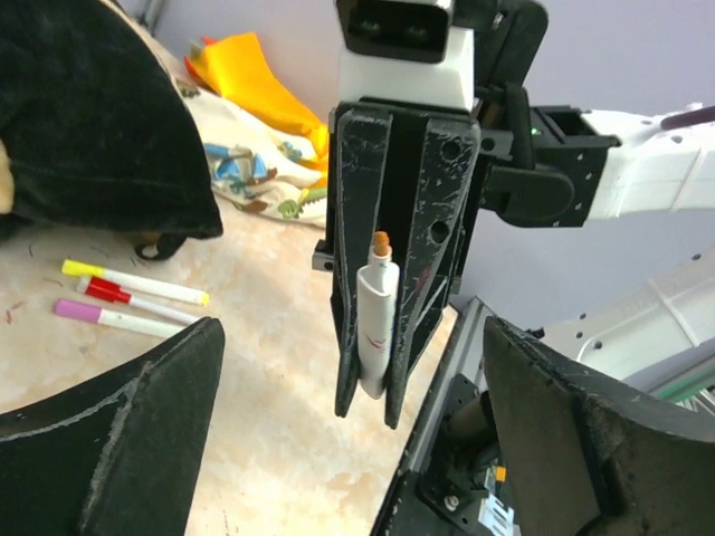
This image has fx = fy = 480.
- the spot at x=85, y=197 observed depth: 33.0 centimeters
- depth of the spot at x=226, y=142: 54.5 centimeters
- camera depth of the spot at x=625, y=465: 7.1 centimeters
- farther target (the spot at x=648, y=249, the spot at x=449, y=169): the spot at x=648, y=249
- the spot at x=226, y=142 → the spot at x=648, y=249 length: 58.7 centimeters
